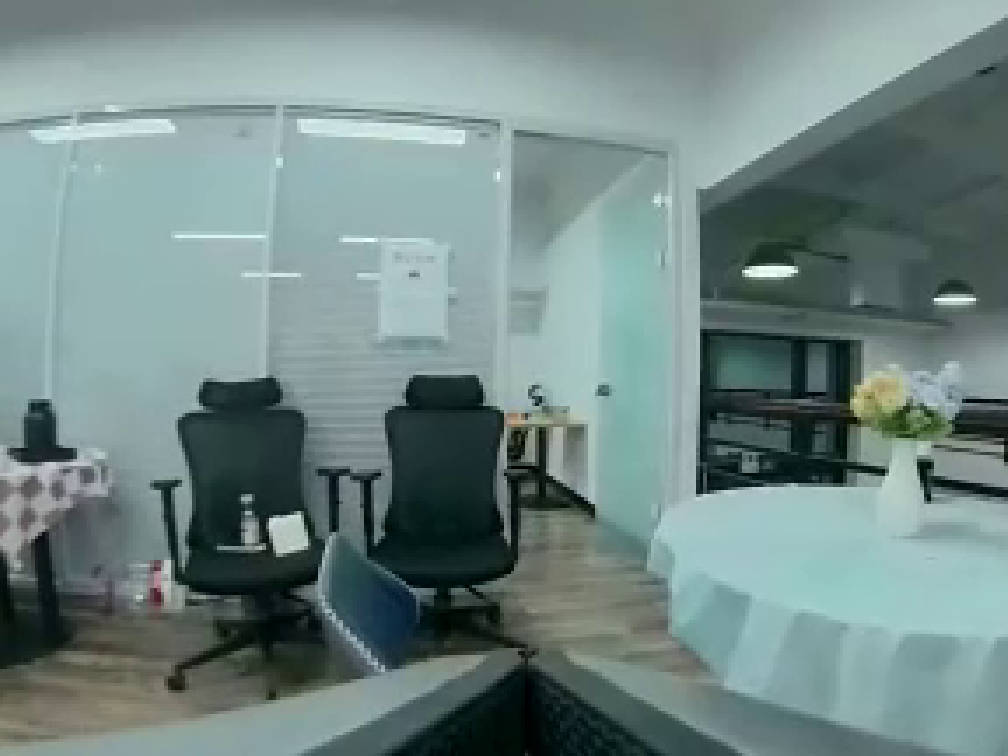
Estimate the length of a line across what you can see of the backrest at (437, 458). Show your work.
Real span: about 45.8 cm
Endpoints: (390, 458), (498, 458)
Apparent span = 498 - 390 = 108 px
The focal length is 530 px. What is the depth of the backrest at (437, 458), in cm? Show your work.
Depth = focal length * real span / apparent span = 530 * 45.8 / 108 = 224.8 cm
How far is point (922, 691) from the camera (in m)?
0.533
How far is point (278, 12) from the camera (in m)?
2.217
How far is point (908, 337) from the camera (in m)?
5.765
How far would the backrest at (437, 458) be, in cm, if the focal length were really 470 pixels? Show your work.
Depth = focal length * real span / apparent span = 470 * 45.8 / 108 = 199.3 cm
